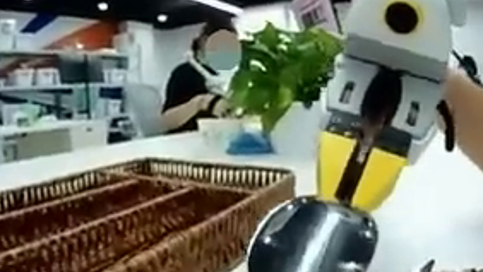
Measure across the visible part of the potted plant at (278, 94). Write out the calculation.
Actual size ≈ 24.8 cm
Edge pixels: (267, 136), (295, 32)
Size in the image = √((295 - 267)² + (136 - 32)²) = 108 px
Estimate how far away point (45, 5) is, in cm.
464.2
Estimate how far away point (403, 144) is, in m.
0.18
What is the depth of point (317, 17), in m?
2.06
